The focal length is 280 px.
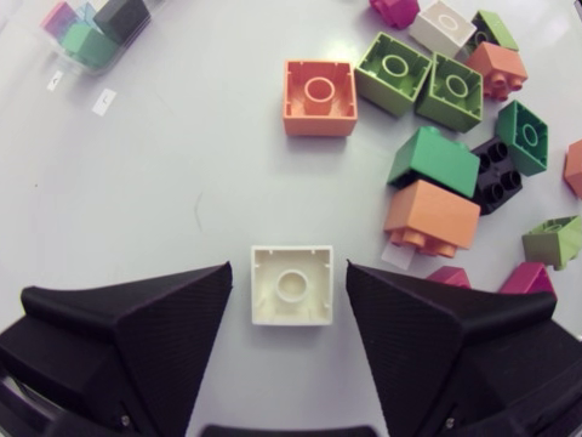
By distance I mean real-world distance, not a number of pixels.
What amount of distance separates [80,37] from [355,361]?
0.24 m

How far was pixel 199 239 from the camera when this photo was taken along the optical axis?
0.13 metres

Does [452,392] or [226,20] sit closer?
[452,392]

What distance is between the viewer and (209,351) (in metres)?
0.09

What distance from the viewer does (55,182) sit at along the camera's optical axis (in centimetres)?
13.6

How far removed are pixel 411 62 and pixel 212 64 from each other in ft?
0.37

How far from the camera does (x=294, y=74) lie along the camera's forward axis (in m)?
0.12

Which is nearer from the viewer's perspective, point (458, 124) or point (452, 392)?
point (452, 392)

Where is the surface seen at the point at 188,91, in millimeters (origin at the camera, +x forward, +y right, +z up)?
(136, -58, 71)

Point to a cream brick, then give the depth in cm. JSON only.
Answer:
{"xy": [294, 285], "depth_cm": 10.4}

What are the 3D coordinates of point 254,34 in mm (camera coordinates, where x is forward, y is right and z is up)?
(138, -22, 110)

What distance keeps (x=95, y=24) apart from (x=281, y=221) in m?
0.17

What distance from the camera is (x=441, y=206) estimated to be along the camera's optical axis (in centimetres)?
9.5

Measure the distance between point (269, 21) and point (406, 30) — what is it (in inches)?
3.49

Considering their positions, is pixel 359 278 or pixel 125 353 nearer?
pixel 125 353

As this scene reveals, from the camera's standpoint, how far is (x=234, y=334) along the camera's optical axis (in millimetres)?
124

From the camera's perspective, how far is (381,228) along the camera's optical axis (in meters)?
0.13

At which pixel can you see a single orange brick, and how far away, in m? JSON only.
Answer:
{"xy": [320, 97], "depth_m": 0.120}

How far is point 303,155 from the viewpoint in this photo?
5.13 inches
